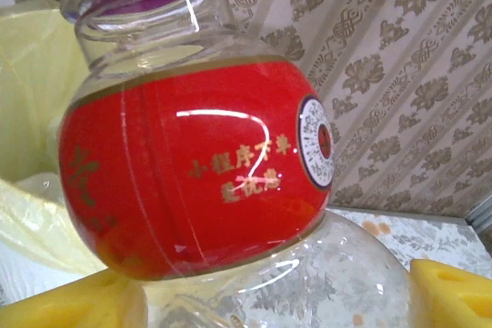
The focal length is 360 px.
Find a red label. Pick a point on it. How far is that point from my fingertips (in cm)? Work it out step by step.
Where the fingertips would meet: at (276, 280), depth ~ 9.4 cm
Red label: at (195, 169), depth ~ 6.5 cm
Ahead = object depth - fingertip depth = 6.5 - 9.4 = -2.9 cm
Right of the fingertips ~ -1.5 cm
Down from the fingertips ~ -3.1 cm
Total distance = sqrt(ahead**2 + right**2 + down**2) = sqrt((-2.9)**2 + (-1.5)**2 + (-3.1)**2) = 4.5 cm
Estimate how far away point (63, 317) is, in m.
0.072
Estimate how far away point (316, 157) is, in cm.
7.6
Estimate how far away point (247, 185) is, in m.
0.067
